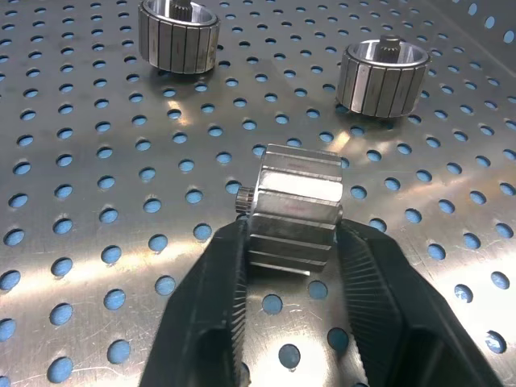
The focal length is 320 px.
Could you tell me the width of the metal roller @ x=384, y=68? 40 millimetres
